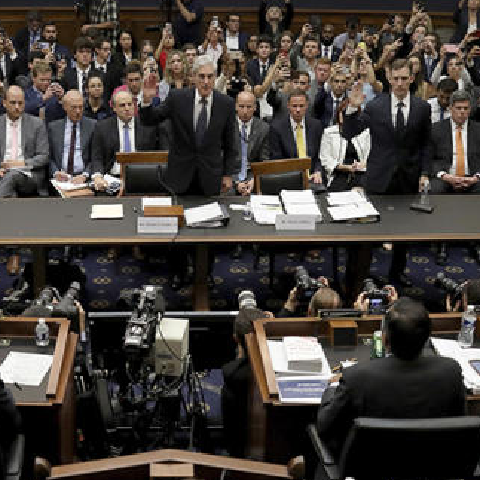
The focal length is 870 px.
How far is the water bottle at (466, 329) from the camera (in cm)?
429.3
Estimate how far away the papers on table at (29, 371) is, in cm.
412.1
